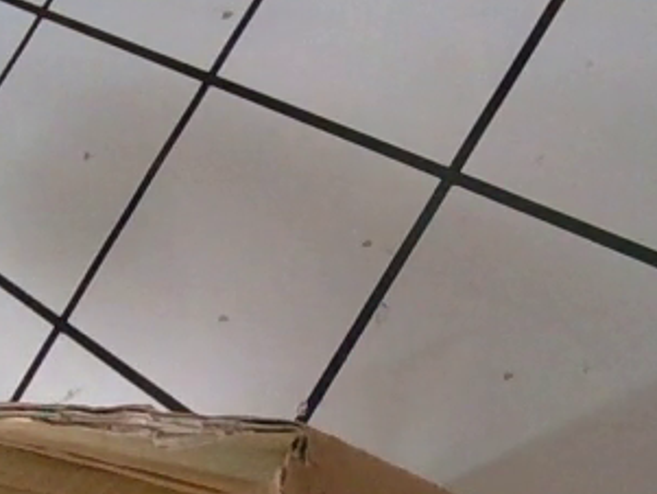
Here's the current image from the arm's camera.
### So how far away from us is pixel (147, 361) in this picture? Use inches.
10.7

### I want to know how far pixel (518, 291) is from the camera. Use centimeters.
23.5

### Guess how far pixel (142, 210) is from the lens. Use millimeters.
297

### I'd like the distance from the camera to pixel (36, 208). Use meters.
0.318

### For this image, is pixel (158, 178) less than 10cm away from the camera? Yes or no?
no

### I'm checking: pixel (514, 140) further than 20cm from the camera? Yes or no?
yes

